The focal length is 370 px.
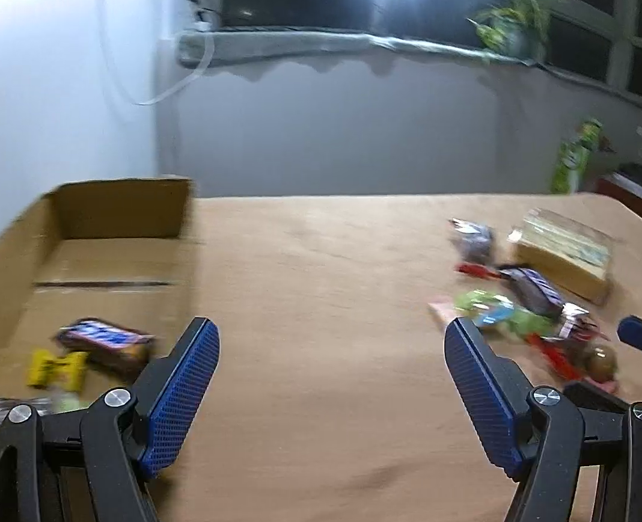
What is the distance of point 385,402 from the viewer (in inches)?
8.51

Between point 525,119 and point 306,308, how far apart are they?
3.016ft

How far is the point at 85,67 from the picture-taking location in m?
0.36

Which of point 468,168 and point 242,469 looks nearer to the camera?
point 242,469

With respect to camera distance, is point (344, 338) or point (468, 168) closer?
point (344, 338)

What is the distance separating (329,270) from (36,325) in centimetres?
26.0

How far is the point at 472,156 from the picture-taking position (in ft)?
2.94

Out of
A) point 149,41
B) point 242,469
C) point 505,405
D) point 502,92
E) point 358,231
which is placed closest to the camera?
point 505,405

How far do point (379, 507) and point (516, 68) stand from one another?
997mm

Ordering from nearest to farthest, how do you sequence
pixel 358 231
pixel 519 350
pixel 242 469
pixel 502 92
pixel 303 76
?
1. pixel 242 469
2. pixel 519 350
3. pixel 358 231
4. pixel 303 76
5. pixel 502 92

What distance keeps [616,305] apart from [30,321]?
1.768ft

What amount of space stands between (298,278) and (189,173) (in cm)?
61.4

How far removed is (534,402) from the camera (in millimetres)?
73

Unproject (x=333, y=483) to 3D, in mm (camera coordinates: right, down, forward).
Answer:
(6, 118, 171)

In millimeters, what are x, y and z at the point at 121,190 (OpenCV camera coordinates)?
(-194, -64, 317)

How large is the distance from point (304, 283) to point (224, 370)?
10.9cm

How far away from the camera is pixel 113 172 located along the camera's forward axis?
19.84 inches

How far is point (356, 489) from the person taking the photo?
0.17 meters

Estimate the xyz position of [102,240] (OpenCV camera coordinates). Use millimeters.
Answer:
(-224, -16, 333)

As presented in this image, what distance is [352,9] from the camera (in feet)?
4.25

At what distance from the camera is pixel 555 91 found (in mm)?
821

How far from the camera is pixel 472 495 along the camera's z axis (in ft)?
0.53

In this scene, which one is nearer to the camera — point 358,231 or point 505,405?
point 505,405
